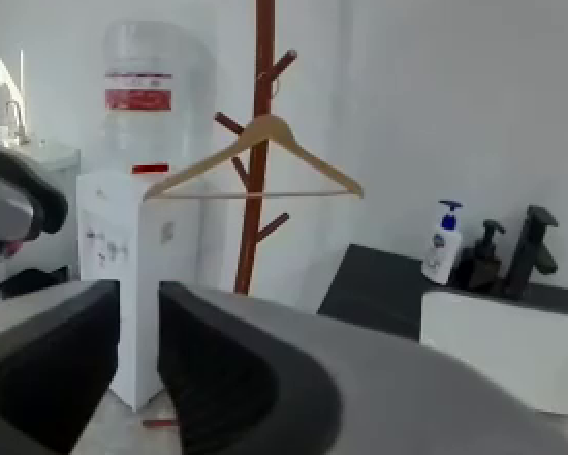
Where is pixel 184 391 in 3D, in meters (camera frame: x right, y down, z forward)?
(-0.028, 0.057, 0.104)

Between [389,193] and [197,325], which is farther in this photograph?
[389,193]

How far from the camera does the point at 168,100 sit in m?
0.733

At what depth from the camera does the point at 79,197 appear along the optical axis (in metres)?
0.814

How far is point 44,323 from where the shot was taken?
2.64 inches

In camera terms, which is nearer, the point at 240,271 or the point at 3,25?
the point at 240,271

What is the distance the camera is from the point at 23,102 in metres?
1.194

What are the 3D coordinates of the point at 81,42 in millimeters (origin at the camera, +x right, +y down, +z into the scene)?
(-776, -733, 920)

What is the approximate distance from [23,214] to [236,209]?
85.4cm

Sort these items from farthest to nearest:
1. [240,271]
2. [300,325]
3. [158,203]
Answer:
1. [158,203]
2. [240,271]
3. [300,325]

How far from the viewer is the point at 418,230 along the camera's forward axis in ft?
2.682

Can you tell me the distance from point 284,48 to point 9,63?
1667 mm

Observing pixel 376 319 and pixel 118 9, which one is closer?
pixel 376 319

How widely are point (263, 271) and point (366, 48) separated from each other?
0.674m

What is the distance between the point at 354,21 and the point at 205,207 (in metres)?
0.680

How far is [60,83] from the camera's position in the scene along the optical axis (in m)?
1.040

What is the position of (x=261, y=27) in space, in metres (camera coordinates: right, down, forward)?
(-0.016, -0.341, 0.490)

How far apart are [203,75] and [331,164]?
43.9 cm

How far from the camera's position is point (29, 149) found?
1110 mm

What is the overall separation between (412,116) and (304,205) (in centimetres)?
34.3

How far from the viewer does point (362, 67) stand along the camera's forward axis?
714 mm

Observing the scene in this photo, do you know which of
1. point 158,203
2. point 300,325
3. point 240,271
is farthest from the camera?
point 158,203

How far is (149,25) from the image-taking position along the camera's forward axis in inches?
25.08
